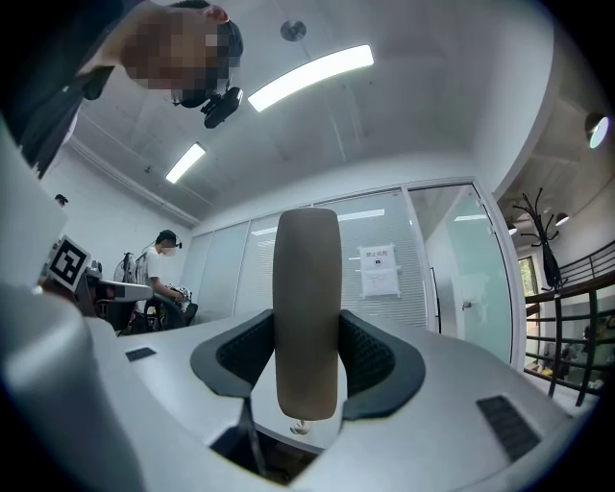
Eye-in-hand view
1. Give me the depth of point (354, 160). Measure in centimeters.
179.3 cm
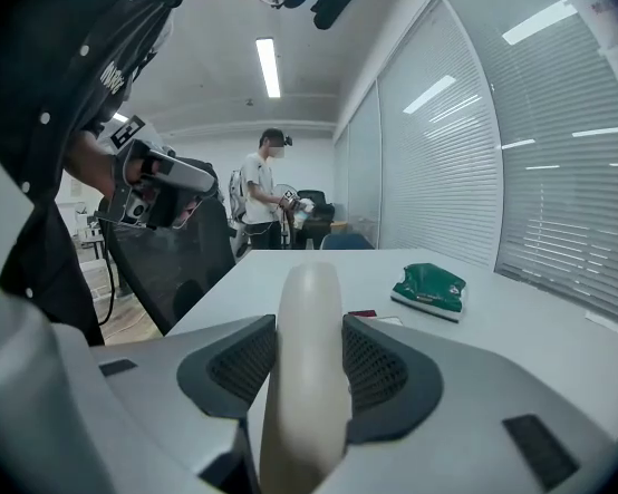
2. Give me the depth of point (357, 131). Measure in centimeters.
187.6 cm
